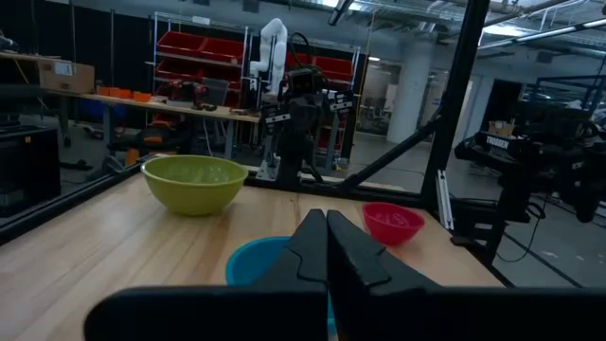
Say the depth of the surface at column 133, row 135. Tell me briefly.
The surface at column 133, row 135 sits 279 centimetres from the camera.
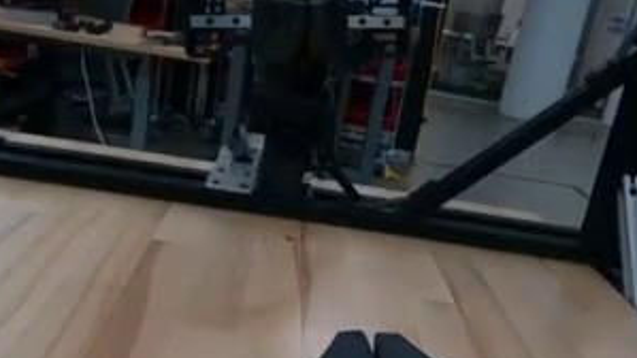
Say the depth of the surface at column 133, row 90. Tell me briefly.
The surface at column 133, row 90 sits 325 centimetres from the camera.
